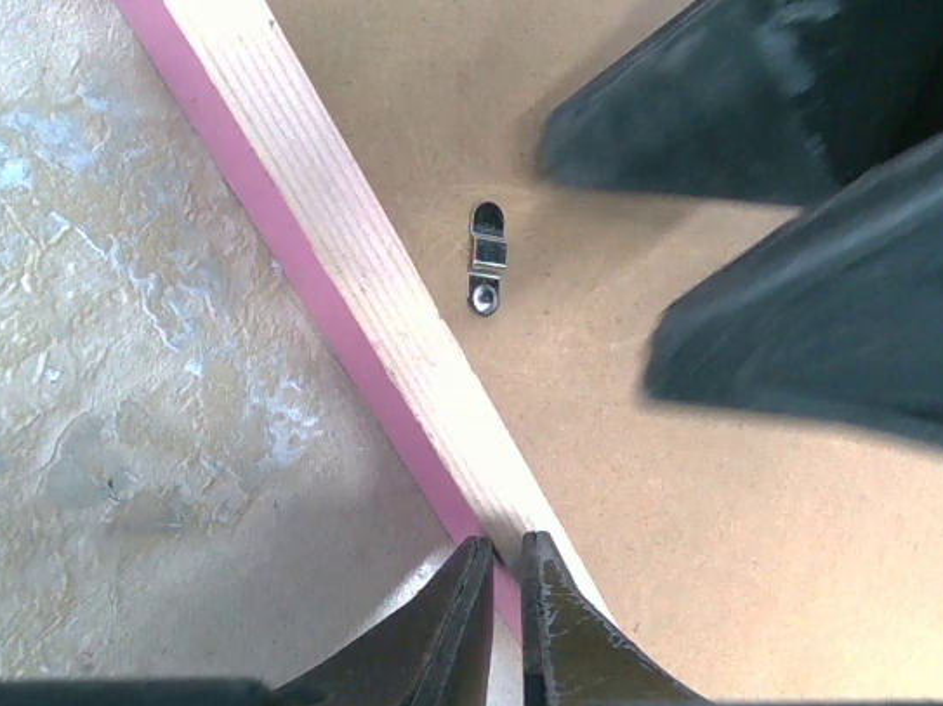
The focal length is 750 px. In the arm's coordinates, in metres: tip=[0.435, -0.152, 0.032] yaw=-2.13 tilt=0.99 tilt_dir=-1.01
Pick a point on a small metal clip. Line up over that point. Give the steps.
Small metal clip: at (488, 221)
Where the gripper would land: (466, 539)
Gap right in the picture ≈ -0.001 m
Gap up in the picture ≈ 0.066 m
Picture right, in the arm's axes = (cos(yaw), sin(yaw)) = (cos(-2.13), sin(-2.13)) = (-0.531, -0.848)
Picture up, in the arm's axes = (-sin(yaw), cos(yaw)) = (0.848, -0.531)
Move = gap right × picture right + gap up × picture up = -0.001 × (-0.531, -0.848) + 0.066 × (0.848, -0.531) = (0.056, -0.034) m
Goal = tip + move = (0.435, -0.152) + (0.056, -0.034) = (0.491, -0.186) m
Length of the move = √(0.056² + (-0.034)²) = 0.066 m
Lined up already (within 0.02 m)? 0.066 ≥ 0.02, so no
